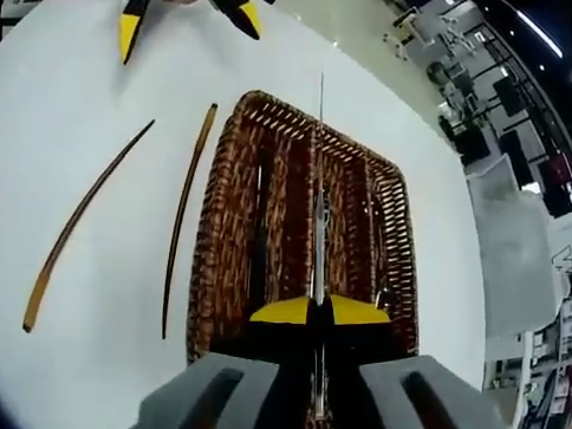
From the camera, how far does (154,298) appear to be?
0.582 feet

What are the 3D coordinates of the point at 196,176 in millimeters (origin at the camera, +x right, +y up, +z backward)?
(-85, 34, -224)

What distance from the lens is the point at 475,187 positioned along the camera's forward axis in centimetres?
130.6

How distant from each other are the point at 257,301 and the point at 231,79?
25.5 cm

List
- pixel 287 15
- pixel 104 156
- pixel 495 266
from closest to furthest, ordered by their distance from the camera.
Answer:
pixel 104 156 < pixel 287 15 < pixel 495 266

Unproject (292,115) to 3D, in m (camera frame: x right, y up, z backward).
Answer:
(0.005, 0.105, -0.251)

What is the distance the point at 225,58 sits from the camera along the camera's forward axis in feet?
0.906

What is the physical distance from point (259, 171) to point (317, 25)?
8.364 feet

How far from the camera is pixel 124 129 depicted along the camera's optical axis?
0.192 metres

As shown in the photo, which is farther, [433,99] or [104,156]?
[433,99]

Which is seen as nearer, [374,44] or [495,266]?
[495,266]

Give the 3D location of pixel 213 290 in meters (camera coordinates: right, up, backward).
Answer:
(-0.049, -0.051, -0.157)

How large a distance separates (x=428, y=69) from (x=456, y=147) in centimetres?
173.9

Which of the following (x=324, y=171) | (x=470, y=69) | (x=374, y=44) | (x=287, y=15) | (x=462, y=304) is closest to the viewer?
(x=324, y=171)

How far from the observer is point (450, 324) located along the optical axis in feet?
1.351

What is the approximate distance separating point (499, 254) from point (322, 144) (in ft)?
2.660

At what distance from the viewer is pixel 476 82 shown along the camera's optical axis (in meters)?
3.403

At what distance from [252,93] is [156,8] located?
23.2 cm

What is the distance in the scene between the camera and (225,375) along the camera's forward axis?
62 mm

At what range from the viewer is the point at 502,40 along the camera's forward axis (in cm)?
272.5

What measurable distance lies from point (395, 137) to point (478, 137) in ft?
13.108

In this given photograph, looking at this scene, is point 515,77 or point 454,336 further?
point 515,77

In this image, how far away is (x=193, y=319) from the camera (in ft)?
0.555
